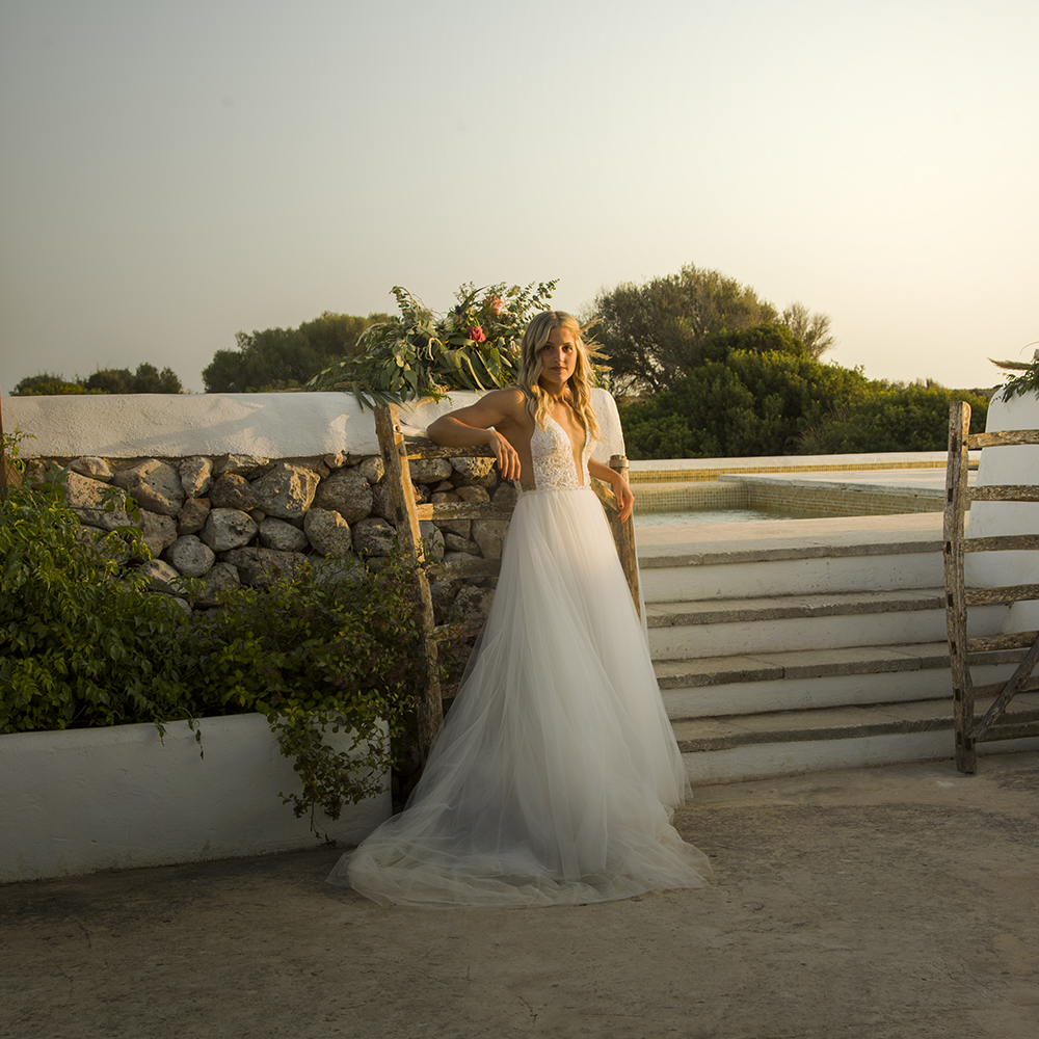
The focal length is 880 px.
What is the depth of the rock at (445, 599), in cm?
384.0
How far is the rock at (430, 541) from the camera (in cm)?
385.6
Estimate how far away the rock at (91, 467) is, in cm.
352.0
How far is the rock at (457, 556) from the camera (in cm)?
392.2
